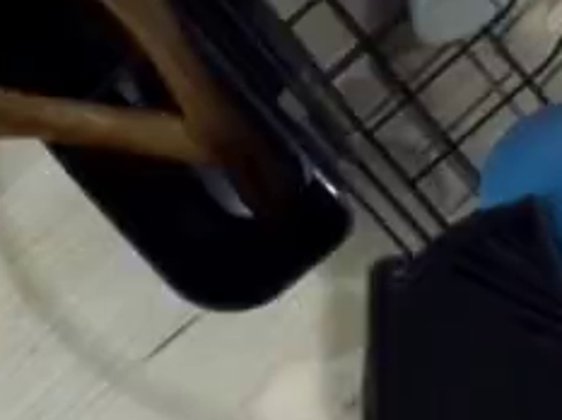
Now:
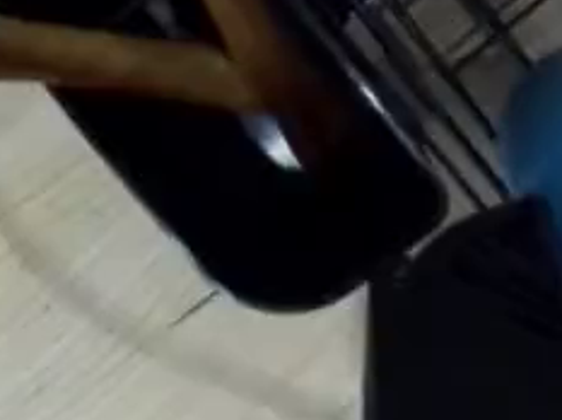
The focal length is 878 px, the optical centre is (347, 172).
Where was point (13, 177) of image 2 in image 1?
[5, 237]
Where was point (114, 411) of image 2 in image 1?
out of view
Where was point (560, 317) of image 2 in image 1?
on the gripper
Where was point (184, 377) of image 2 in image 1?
[156, 405]
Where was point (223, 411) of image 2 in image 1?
out of view
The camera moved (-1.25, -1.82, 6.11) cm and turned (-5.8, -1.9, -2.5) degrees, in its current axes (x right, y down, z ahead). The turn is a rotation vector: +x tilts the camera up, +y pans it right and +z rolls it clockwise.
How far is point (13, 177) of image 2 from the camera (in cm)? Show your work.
In image 1: (5, 237)
Lens distortion: small
With the camera's turn undone = (5, 237) rotated by (5.8, 1.9, 2.5) degrees = (38, 134)
Shift in y = 134 − 177 = -43 px
Pixels from centre = 134 − 172 = -38 px
Depth = (focal length × move down − pixels from centre × move ahead) ÷ shift = (878 × (-1.82) − (-38) × 6.11) ÷ (-43) = (-1597.96 − (-232.18)) ÷ (-43) = -1365.78 ÷ (-43) = 31.8 cm
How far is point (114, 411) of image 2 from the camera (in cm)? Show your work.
In image 1: out of view, so can't triangulate
Depth by eye ≈ 32.8 cm
